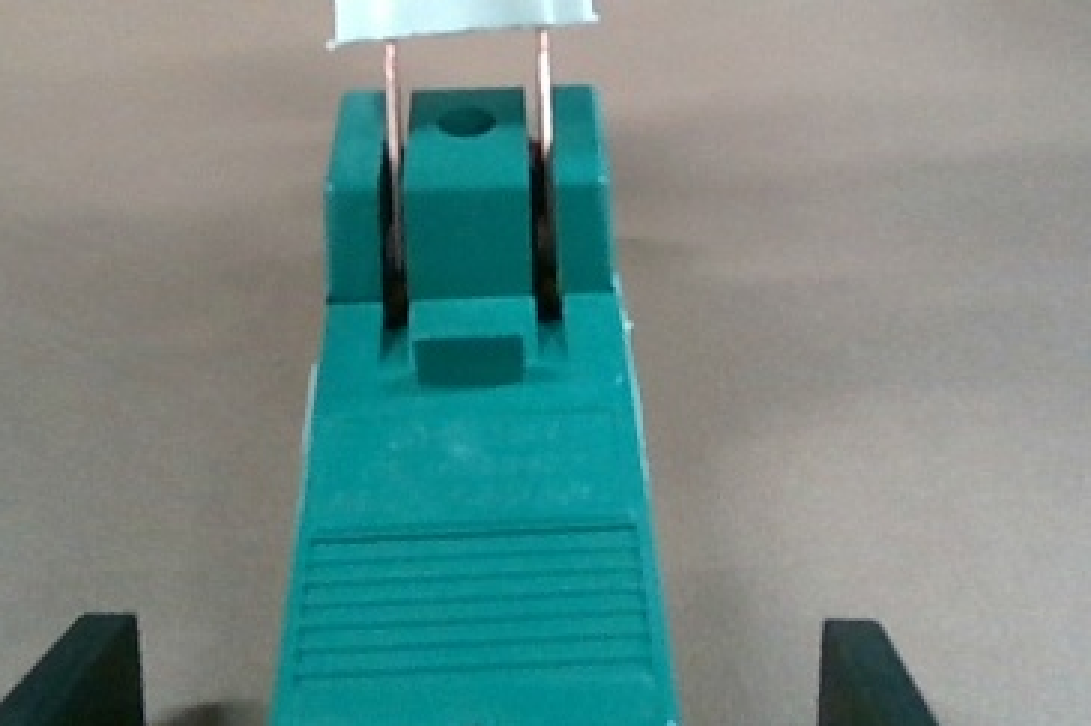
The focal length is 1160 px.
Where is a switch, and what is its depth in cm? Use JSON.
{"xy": [473, 628], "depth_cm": 12.7}
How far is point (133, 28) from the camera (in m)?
0.300
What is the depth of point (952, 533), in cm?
17.3
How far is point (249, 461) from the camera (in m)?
0.186
